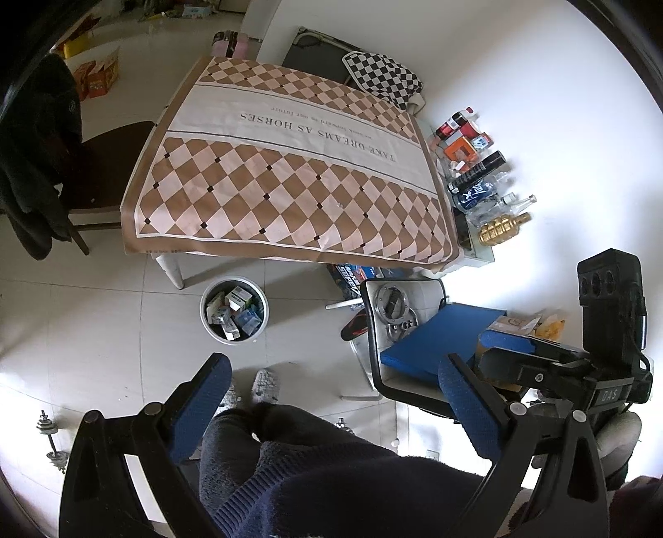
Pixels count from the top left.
(1) Say which is nearer to the lens: the brown-and-cream diamond cloth near (x=290, y=181) or the round grey trash bin near (x=234, y=309).
Solution: the brown-and-cream diamond cloth
(2) Of the chair near (x=422, y=304) and point (x=241, y=236), which is a longer way from the camera?
Solution: the chair near (x=422, y=304)
(3) Tell me: point (x=302, y=377) or point (x=154, y=335), which is nearer the camera?
Solution: point (x=154, y=335)
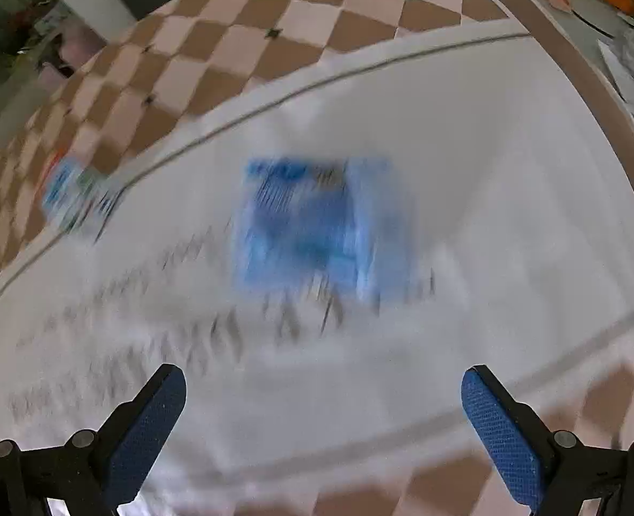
(4) Say which is nearer to the lens: point (x=179, y=191) or the blue plastic wrapper near (x=318, y=225).
Solution: the blue plastic wrapper near (x=318, y=225)
(5) Of point (x=442, y=59) and point (x=113, y=70), which is a longer way from the camera?
Solution: point (x=113, y=70)
